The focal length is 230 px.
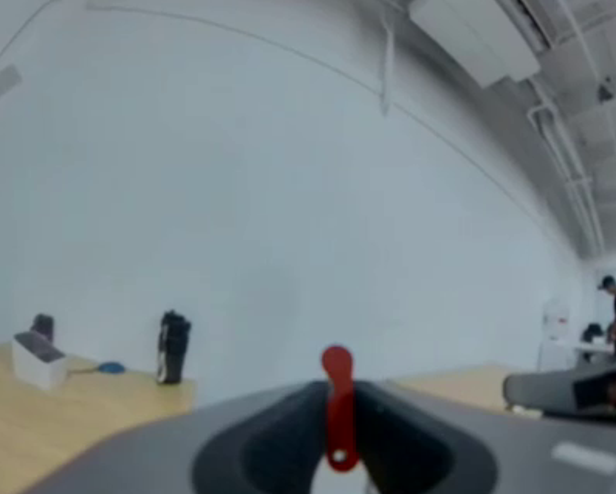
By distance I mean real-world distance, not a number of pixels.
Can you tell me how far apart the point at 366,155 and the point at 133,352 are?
1173 mm

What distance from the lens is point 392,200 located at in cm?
105.3

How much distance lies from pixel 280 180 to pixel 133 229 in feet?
1.697

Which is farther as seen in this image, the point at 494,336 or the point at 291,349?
the point at 494,336

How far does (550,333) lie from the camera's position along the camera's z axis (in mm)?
1701

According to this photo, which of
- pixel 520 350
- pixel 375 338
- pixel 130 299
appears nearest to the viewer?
pixel 130 299

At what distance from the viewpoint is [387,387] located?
0.091 meters

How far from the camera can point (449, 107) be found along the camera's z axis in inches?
60.66

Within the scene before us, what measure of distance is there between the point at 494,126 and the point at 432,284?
228.4 centimetres

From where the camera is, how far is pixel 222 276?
2.379 feet

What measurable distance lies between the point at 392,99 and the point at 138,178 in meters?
1.334

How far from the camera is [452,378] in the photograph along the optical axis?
2.808 feet

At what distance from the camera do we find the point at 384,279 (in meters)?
0.959

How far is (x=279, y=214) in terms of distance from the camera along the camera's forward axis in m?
0.832

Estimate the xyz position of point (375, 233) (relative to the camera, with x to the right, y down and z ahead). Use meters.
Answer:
(0.290, -0.063, 0.981)

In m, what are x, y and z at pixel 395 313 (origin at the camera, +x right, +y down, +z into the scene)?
(0.383, 0.293, 0.953)

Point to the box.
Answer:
(37, 358)

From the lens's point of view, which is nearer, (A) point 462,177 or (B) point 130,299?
(B) point 130,299
